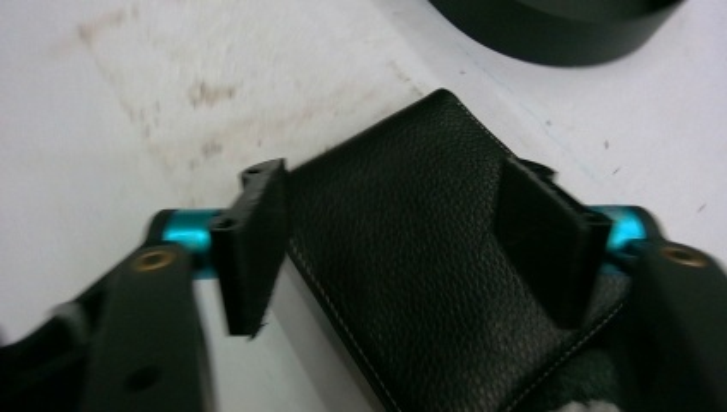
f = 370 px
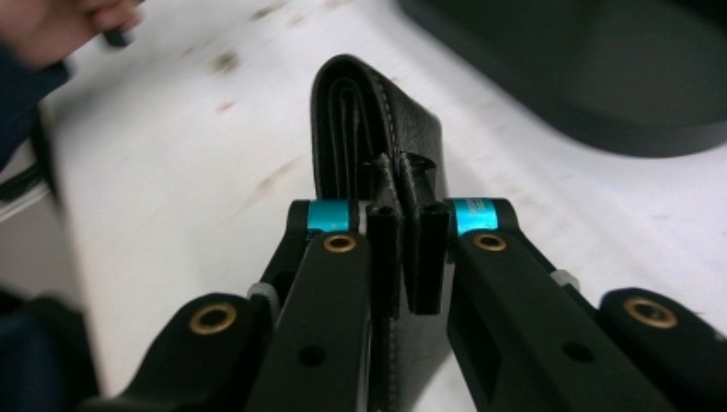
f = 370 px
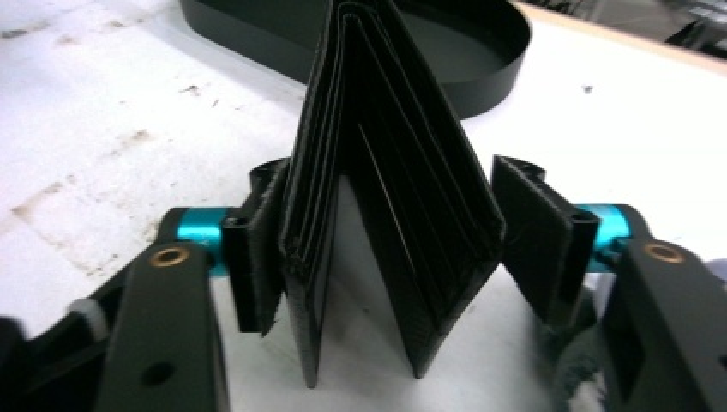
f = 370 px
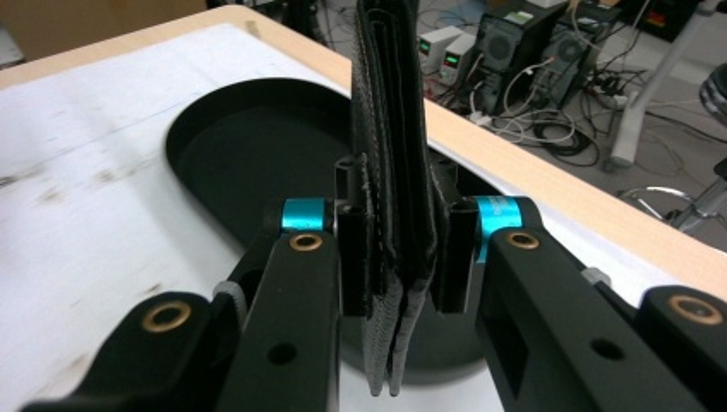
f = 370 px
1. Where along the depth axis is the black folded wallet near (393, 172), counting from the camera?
8.6 cm from the camera.
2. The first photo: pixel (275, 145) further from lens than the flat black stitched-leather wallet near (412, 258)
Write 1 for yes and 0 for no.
1
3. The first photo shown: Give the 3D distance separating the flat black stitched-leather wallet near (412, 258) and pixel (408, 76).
~10.0 cm
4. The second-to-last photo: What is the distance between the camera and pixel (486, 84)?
The camera is 22.1 cm from pixel (486, 84).
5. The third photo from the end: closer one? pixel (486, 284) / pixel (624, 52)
Going with pixel (486, 284).
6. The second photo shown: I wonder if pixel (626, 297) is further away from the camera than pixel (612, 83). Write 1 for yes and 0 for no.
0
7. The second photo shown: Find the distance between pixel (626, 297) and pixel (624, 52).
approx 25.0 cm
